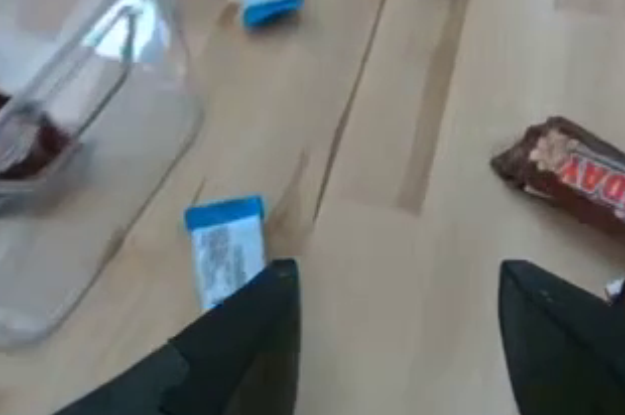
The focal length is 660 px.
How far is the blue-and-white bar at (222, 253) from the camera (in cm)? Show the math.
Real size ≈ 3.0 cm
Edge pixels: (193, 258), (265, 246)
Apparent size = √((265 - 193)² + (258 - 246)²) = 73 px
Distance from the camera = focal length · real size / apparent size = 660 · 3.0 / 73 = 27.1 cm
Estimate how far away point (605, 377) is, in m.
0.071
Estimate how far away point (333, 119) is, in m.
0.312
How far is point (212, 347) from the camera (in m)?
0.073
